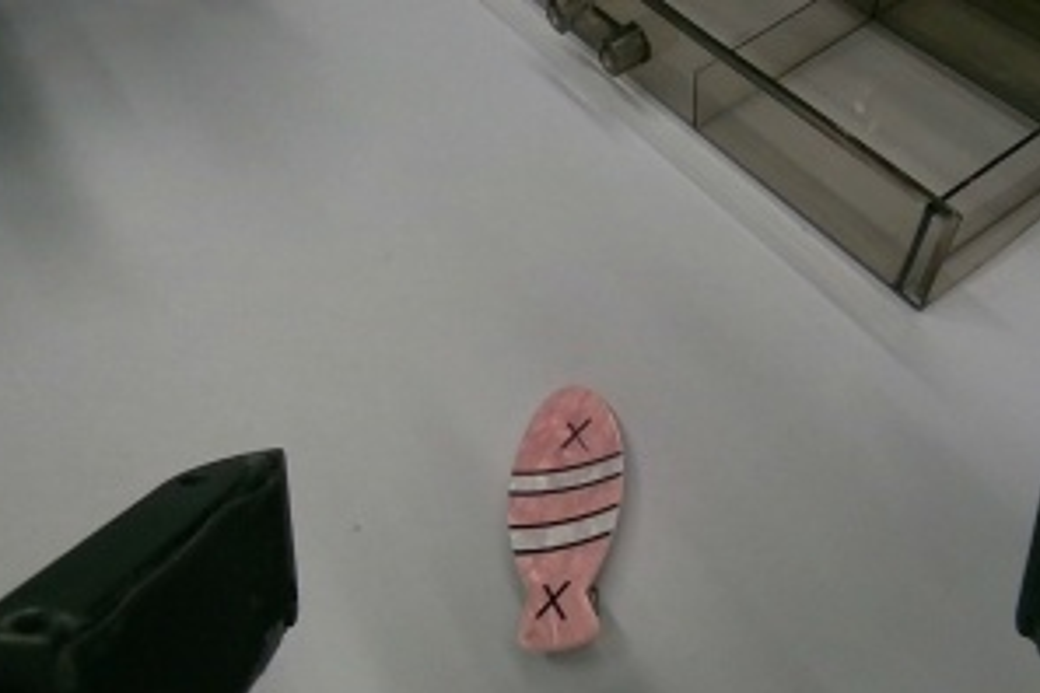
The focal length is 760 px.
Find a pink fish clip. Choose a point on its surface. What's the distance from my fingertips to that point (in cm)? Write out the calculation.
Where the fingertips would meet: pixel (636, 464), depth ≈ 11.2 cm
Pink fish clip: pixel (569, 456), depth ≈ 15.7 cm
Forward = object depth - fingertip depth = 15.7 - 11.2 = 4.5 cm
Right of the fingertips ≈ -1.0 cm
Down from the fingertips ≈ 0.1 cm
Straight-line distance = √(forward² + right² + down²) = √(4.5² + (-1.0)² + 0.1²) = 4.6 cm
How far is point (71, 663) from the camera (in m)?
0.050
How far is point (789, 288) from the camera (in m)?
0.178
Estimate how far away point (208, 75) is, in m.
0.240
